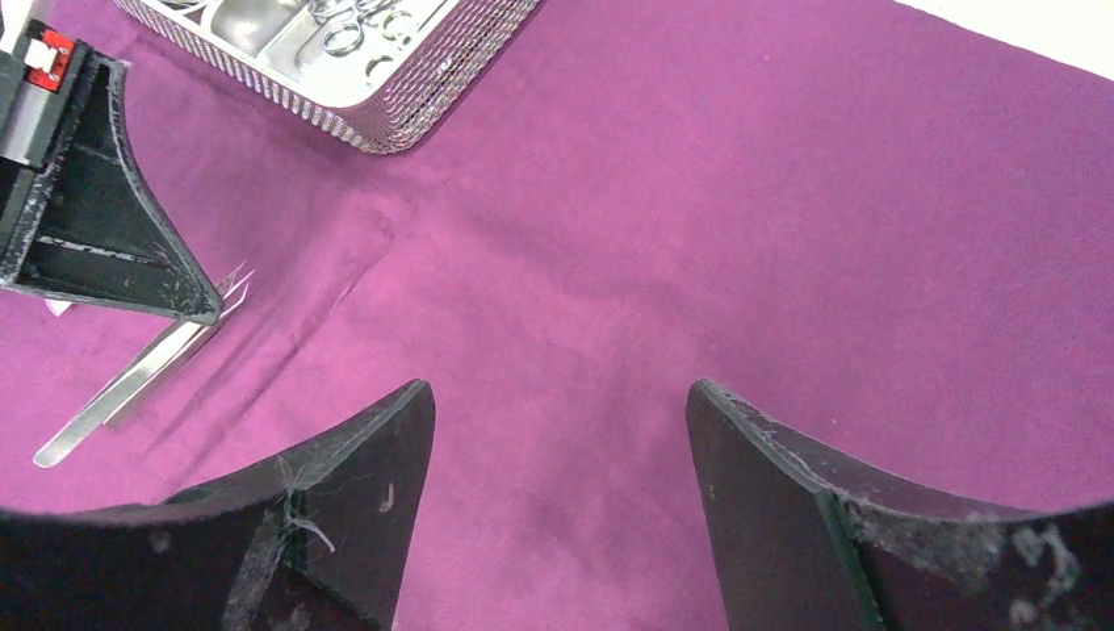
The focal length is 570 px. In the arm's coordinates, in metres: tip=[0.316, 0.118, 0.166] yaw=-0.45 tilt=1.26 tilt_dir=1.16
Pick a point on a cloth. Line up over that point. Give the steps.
Cloth: pixel (767, 196)
Spot straight below the gripper: (603, 468)
Offset right in the picture ≈ 0.103 m
Offset up in the picture ≈ 0.155 m
Picture right, in the arm's axes = (cos(yaw), sin(yaw)) = (cos(-0.45), sin(-0.45)) = (0.900, -0.435)
Picture up, in the arm's axes = (-sin(yaw), cos(yaw)) = (0.435, 0.900)
Move = offset right × picture right + offset up × picture up = 0.103 × (0.900, -0.435) + 0.155 × (0.435, 0.900) = (0.160, 0.095) m
Target = tip + move = (0.316, 0.118) + (0.160, 0.095) = (0.476, 0.213) m
Distance to move = √(0.160² + 0.095²) = 0.186 m
Already lined up (within 0.02 m)? 0.186 ≥ 0.02, so no
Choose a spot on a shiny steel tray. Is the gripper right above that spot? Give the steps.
Shiny steel tray: pixel (373, 92)
Spot straight below the gripper: (603, 468)
Offset right in the picture ≈ -0.118 m
Offset up in the picture ≈ 0.198 m
Picture right, in the arm's axes = (cos(yaw), sin(yaw)) = (cos(-0.45), sin(-0.45)) = (0.900, -0.435)
Picture up, in the arm's axes = (-sin(yaw), cos(yaw)) = (0.435, 0.900)
Move = offset right × picture right + offset up × picture up = -0.118 × (0.900, -0.435) + 0.198 × (0.435, 0.900) = (-0.020, 0.230) m
Target = tip + move = (0.316, 0.118) + (-0.020, 0.230) = (0.296, 0.348) m
Distance to move = √((-0.020)² + 0.230²) = 0.231 m
Lined up (within 0.02 m)? 0.231 ≥ 0.02, so no
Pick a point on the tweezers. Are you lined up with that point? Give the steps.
Tweezers: pixel (183, 338)
Spot straight below the gripper: (603, 468)
Offset right in the picture ≈ -0.243 m
Offset up in the picture ≈ 0.075 m
Picture right, in the arm's axes = (cos(yaw), sin(yaw)) = (cos(-0.45), sin(-0.45)) = (0.900, -0.435)
Picture up, in the arm's axes = (-sin(yaw), cos(yaw)) = (0.435, 0.900)
Move = offset right × picture right + offset up × picture up = -0.243 × (0.900, -0.435) + 0.075 × (0.435, 0.900) = (-0.186, 0.173) m
Target = tip + move = (0.316, 0.118) + (-0.186, 0.173) = (0.130, 0.291) m
Distance to move = √((-0.186)² + 0.173²) = 0.254 m
Lined up (within 0.02 m)? 0.254 ≥ 0.02, so no
